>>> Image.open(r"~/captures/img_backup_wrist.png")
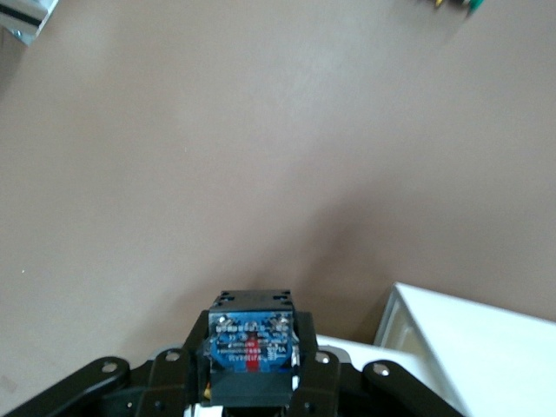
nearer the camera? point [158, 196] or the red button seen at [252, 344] The red button seen at [252, 344].
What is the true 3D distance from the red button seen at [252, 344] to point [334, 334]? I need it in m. 0.387 meters.
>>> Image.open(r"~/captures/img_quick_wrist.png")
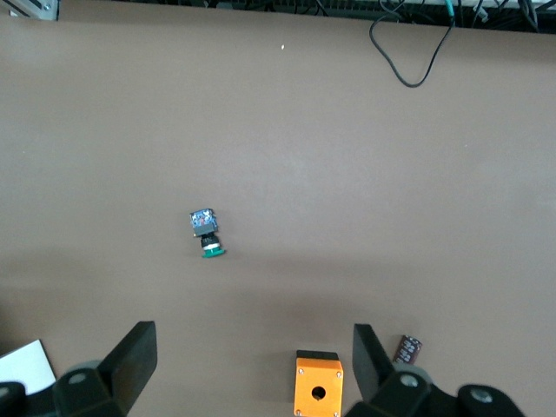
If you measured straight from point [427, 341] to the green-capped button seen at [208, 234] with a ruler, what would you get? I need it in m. 0.415 meters.
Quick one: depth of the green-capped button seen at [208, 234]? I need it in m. 0.555 meters.
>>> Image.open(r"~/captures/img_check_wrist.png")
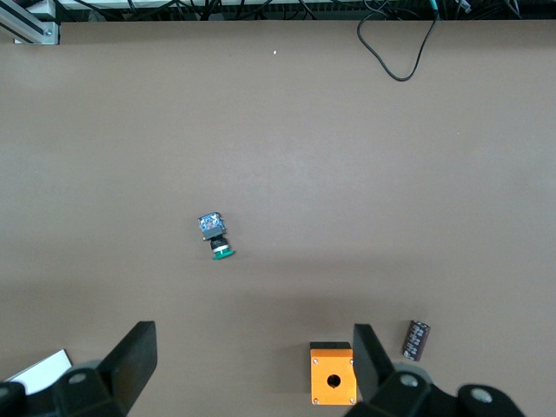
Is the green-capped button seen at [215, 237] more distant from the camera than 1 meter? No.
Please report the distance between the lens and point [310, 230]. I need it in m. 0.596 meters.
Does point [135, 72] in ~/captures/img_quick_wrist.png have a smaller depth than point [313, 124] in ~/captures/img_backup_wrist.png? No.
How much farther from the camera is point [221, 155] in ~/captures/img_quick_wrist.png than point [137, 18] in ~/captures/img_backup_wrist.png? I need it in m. 0.164 meters.
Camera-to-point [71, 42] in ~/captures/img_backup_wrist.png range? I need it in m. 0.426 meters.
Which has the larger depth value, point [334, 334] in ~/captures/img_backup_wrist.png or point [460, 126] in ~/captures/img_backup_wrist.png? Point [334, 334] in ~/captures/img_backup_wrist.png.
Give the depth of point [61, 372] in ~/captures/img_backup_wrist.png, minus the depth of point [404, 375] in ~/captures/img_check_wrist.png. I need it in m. 0.437 meters.
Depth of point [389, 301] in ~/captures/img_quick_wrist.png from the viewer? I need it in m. 0.571 meters.
